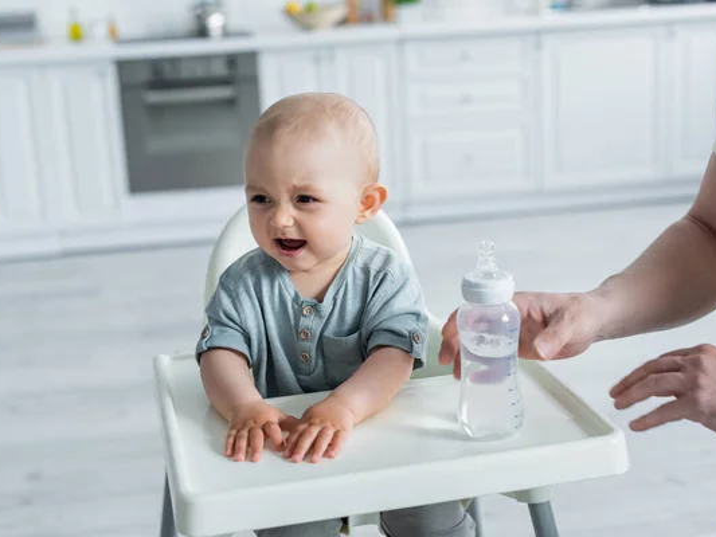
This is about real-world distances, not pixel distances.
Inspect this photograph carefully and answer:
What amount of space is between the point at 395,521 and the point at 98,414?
1.64 m

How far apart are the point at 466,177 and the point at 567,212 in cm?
51

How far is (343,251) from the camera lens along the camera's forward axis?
121cm

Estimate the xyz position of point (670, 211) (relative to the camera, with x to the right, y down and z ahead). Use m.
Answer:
(1.40, -0.26, 4.65)

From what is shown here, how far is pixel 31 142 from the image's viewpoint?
434 centimetres

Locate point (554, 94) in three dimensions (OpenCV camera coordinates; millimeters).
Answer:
(886, -786, 4680)

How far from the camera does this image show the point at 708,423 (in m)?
1.09

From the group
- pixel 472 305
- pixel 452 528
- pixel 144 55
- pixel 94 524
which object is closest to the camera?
pixel 472 305

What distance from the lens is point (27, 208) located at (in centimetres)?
436

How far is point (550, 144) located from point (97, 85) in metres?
2.02

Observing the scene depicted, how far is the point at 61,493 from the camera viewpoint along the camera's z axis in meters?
2.27

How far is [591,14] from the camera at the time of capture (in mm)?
4593

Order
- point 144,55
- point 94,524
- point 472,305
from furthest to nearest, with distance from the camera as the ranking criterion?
point 144,55 > point 94,524 > point 472,305

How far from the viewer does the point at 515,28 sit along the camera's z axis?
453 cm

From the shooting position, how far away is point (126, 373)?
2956 mm

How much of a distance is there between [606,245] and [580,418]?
314cm

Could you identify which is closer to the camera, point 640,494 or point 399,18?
point 640,494

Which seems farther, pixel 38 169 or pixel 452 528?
pixel 38 169

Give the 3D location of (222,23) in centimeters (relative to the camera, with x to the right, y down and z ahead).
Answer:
(-60, -109, 457)

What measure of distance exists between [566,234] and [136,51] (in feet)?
6.36

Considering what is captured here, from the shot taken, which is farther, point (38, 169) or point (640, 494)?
point (38, 169)

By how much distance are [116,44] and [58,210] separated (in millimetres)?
741

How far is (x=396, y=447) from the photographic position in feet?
3.34
